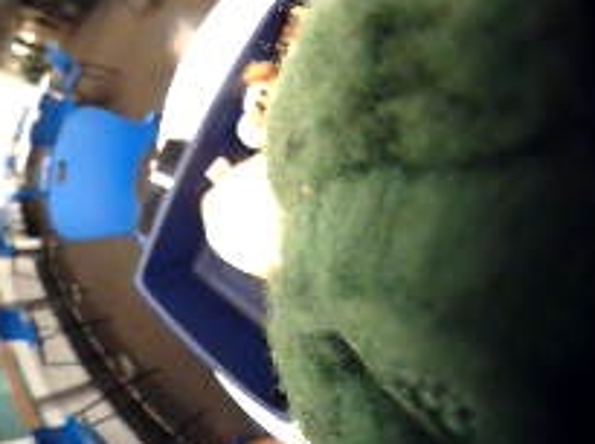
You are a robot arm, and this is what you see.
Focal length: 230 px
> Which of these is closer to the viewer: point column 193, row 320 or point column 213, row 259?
point column 193, row 320
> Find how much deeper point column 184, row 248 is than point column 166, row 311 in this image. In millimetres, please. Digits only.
46
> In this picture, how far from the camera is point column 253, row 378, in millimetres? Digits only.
218
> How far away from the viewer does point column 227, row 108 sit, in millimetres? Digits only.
213
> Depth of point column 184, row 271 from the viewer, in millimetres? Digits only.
291
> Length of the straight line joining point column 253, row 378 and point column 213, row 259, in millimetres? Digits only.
163
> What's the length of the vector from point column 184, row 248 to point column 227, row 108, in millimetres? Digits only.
185
